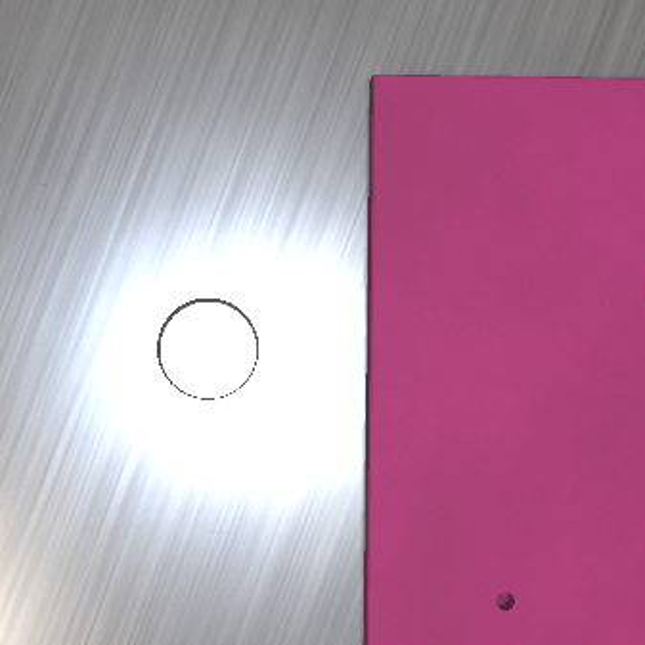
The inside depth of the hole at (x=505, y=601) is 0.006m.
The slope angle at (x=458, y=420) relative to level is 0°.
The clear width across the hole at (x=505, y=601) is 0.005m.
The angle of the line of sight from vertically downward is 6°.
